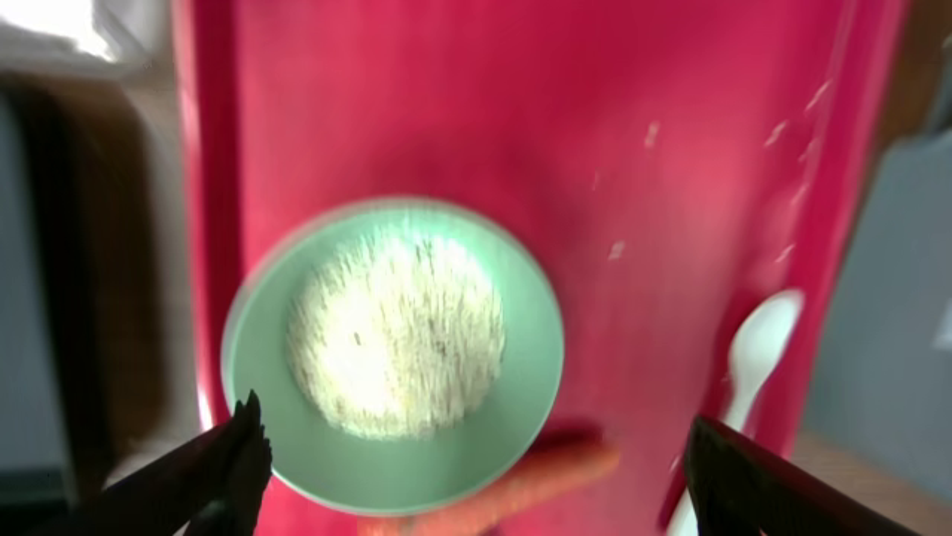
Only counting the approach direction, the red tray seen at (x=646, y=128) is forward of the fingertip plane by 0.157 m.
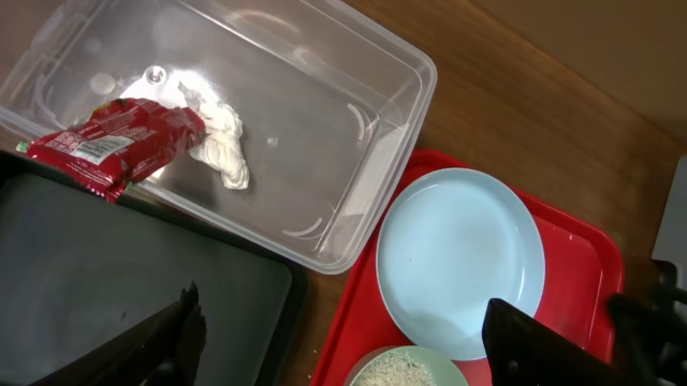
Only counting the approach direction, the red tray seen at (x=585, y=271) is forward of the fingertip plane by 0.245 m.
